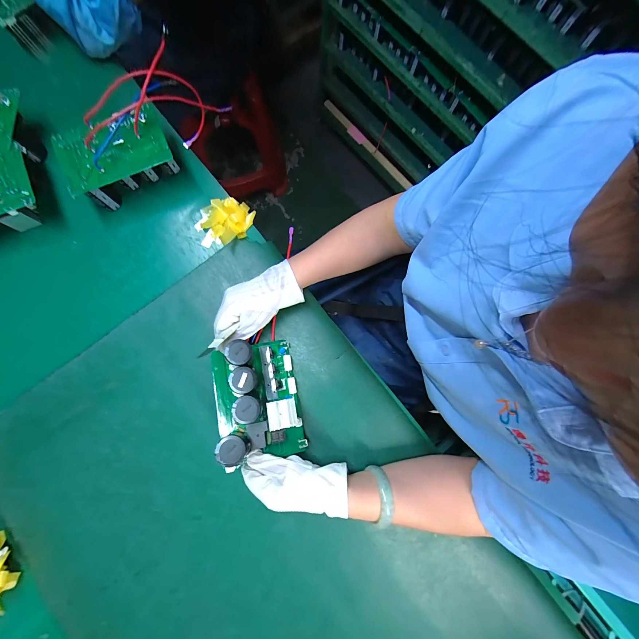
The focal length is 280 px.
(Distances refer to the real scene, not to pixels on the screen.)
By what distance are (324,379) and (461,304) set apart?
22.9cm

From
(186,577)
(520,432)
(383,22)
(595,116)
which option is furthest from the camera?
(383,22)

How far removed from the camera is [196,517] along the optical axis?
1.249 ft

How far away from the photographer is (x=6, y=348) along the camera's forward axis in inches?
16.65

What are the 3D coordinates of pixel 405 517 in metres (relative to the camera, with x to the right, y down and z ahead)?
(0.106, 0.244, 0.339)

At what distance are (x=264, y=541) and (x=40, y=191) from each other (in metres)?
0.648

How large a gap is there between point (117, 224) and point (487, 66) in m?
0.965

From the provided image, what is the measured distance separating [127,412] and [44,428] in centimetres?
11.6

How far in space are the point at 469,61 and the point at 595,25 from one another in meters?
0.244

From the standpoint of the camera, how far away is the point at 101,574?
0.368 m

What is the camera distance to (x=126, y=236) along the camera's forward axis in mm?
460

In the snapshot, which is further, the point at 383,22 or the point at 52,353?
the point at 383,22

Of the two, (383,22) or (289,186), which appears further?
(289,186)

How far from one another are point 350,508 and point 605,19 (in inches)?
38.18

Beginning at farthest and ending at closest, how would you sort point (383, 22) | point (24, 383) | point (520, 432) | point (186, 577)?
point (383, 22)
point (24, 383)
point (186, 577)
point (520, 432)

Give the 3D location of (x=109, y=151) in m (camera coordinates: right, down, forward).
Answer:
(-0.315, -0.253, 0.414)

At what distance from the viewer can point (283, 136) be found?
1.196 meters

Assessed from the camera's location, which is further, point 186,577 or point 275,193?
point 275,193

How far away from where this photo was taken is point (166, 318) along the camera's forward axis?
16.90 inches

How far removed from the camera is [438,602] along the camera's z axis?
379mm

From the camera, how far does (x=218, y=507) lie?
0.385 meters

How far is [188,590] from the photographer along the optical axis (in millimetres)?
369

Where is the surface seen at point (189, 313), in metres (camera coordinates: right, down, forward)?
(-0.204, -0.009, 0.431)
